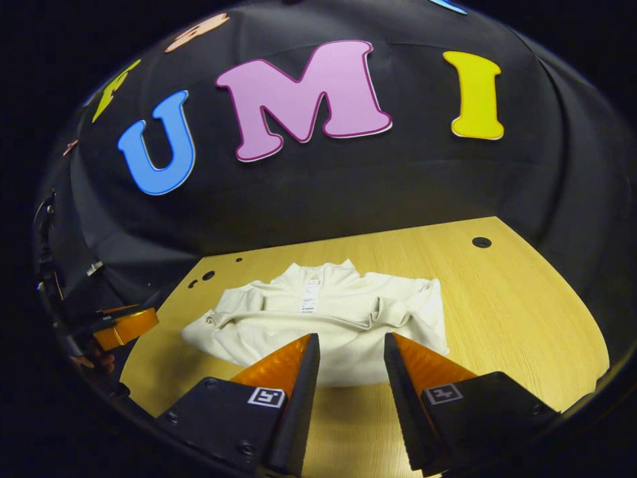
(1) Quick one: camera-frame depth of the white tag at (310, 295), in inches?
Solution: ~17.7 inches
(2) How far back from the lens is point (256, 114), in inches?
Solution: ~15.3 inches
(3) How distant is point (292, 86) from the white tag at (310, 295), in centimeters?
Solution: ~52.7 centimeters
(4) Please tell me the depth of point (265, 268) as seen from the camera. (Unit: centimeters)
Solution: ~60.0 centimeters
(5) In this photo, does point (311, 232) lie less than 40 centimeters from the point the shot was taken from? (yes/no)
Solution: No
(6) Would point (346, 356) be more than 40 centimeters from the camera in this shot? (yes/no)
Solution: No
